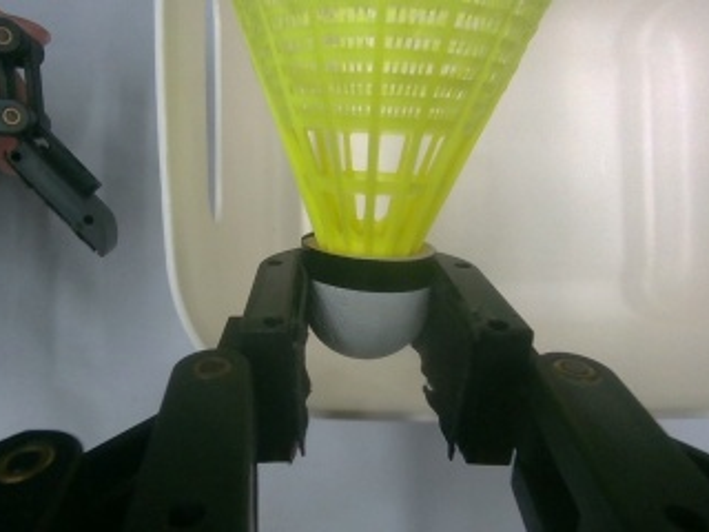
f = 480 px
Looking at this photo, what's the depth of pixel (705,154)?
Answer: 0.279 m
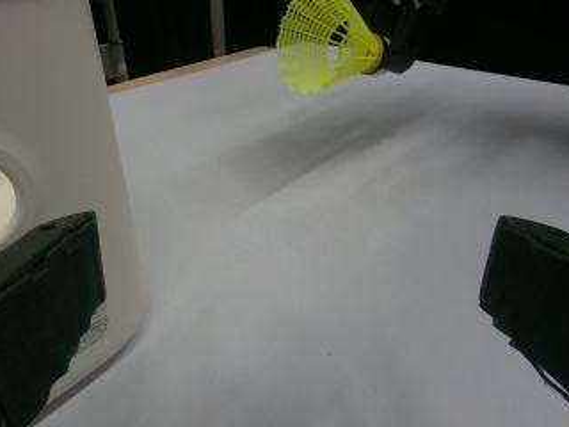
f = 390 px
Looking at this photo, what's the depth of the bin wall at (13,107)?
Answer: 0.101 m
